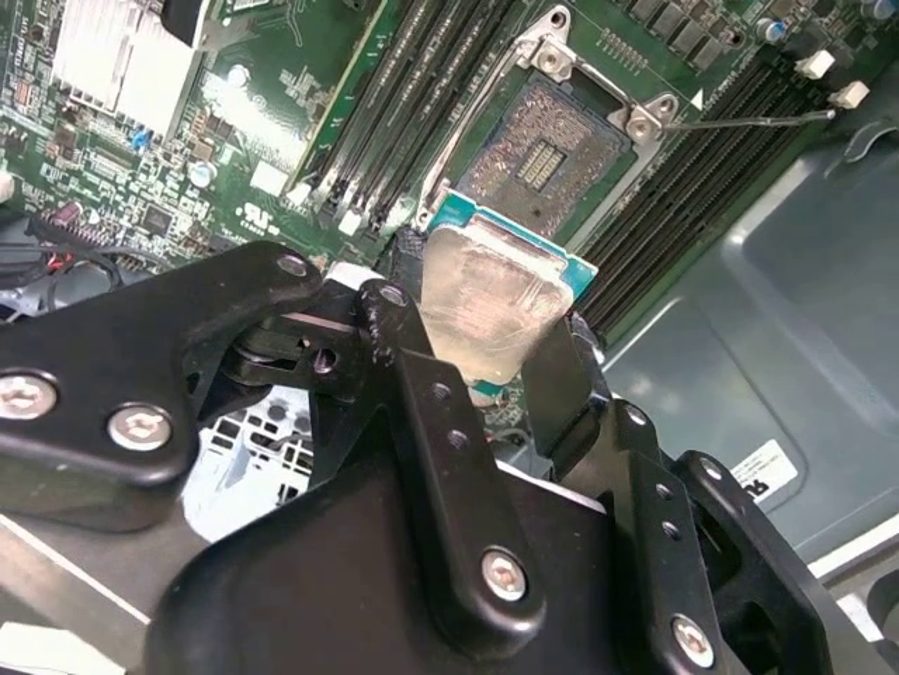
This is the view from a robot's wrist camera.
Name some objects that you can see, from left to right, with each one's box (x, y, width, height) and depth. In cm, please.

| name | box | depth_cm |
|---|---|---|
| green motherboard | [0, 0, 898, 297] | 20.1 |
| silver heatsink | [53, 0, 145, 136] | 20.5 |
| black memory slot | [320, 0, 122, 186] | 22.5 |
| black memory slot | [351, 0, 128, 208] | 20.8 |
| black memory slot | [368, 0, 148, 228] | 21.7 |
| metal cpu socket | [457, 75, 174, 164] | 23.4 |
| black memory slot | [576, 53, 249, 279] | 24.5 |

